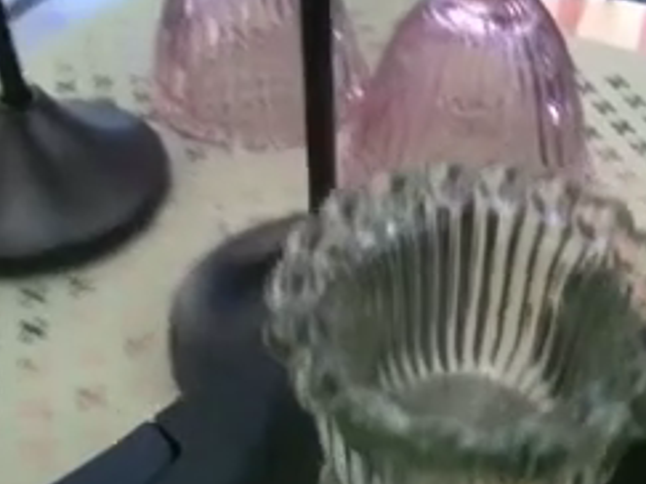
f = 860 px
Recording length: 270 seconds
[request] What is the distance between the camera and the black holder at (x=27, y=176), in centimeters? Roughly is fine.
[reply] Around 21 cm
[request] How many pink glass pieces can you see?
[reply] There are two pink glass pieces.
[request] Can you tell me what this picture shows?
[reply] Glass pieces and dark stands with round, flared bases sit on a pale patterned surface.
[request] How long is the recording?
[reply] The recording is 270 seconds long.
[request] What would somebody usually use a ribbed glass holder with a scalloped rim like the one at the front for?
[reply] Holding a small candle
